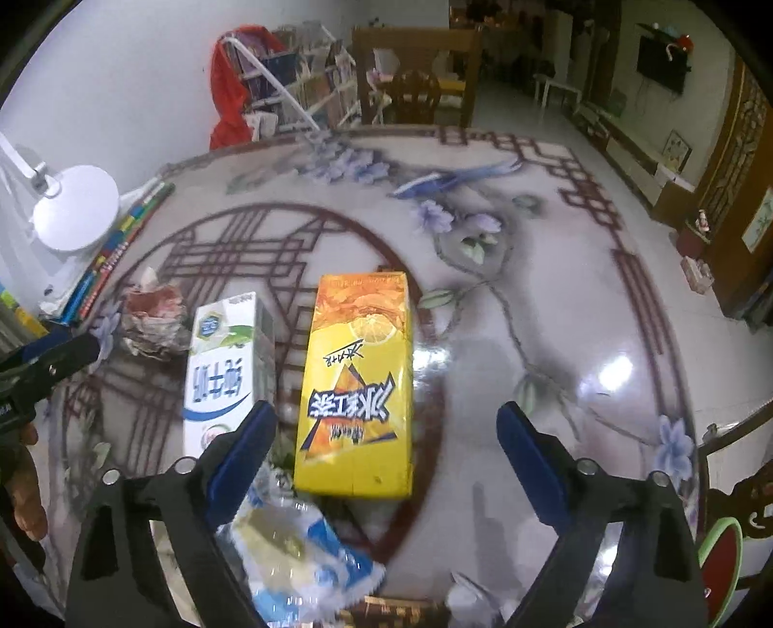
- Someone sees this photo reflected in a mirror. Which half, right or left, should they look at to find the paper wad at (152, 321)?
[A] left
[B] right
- [B] right
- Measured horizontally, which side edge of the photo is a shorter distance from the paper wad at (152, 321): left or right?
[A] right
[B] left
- [B] left
